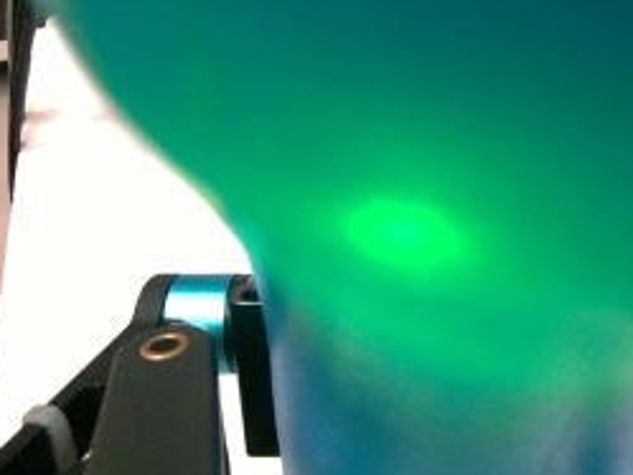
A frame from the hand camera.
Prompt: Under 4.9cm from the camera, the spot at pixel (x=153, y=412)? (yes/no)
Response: no

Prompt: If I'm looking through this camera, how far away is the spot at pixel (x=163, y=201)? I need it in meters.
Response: approx. 0.233m

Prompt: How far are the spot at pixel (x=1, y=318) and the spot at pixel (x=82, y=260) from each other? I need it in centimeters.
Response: approx. 3.1cm

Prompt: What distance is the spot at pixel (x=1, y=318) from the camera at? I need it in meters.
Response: approx. 0.198m

